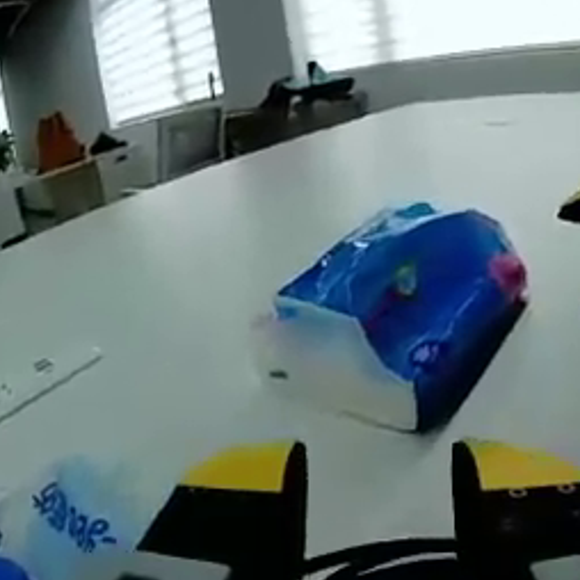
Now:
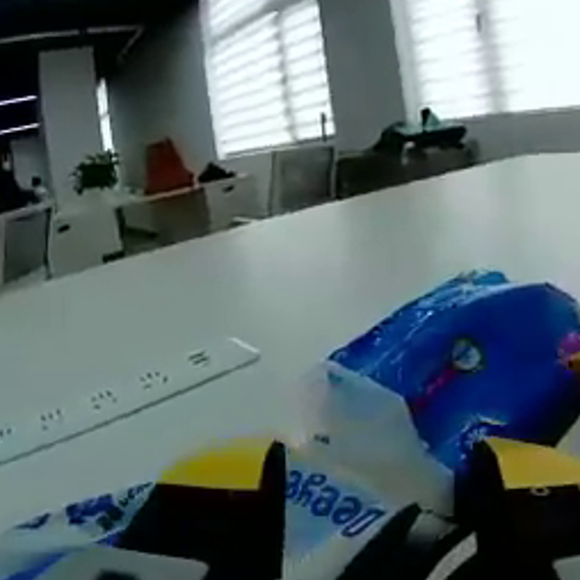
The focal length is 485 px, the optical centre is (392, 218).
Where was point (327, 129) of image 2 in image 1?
[215, 88]
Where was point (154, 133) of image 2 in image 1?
[45, 109]
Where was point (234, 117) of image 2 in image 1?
[123, 84]
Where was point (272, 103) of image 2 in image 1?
[161, 67]
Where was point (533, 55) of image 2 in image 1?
[419, 3]
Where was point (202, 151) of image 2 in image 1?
[93, 123]
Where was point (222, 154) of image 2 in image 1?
[114, 123]
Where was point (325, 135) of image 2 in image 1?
[213, 95]
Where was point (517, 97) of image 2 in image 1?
[403, 45]
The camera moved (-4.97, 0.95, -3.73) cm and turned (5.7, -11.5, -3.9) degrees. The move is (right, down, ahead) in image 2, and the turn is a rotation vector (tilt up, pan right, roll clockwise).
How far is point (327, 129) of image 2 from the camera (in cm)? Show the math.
Same point in image 1: (215, 88)
Lens distortion: too large to triangulate
Estimated depth ≈ 329.3 cm
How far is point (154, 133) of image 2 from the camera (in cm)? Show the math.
Same point in image 1: (45, 109)
Lens distortion: too large to triangulate
Estimated depth ≈ 492.4 cm
